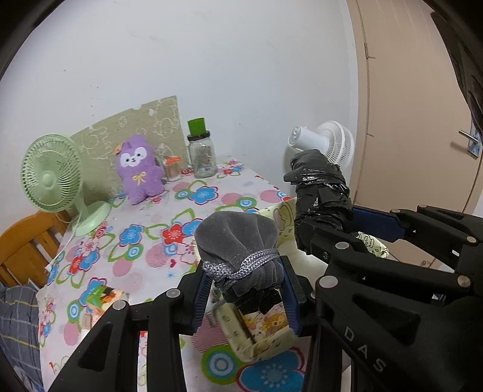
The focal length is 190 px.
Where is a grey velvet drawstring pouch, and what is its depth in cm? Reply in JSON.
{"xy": [237, 244], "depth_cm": 9.9}
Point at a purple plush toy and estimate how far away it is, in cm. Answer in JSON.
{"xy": [136, 166], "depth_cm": 48.2}
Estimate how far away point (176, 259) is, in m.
0.32
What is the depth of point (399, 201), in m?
0.84
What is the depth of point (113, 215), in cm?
47.2
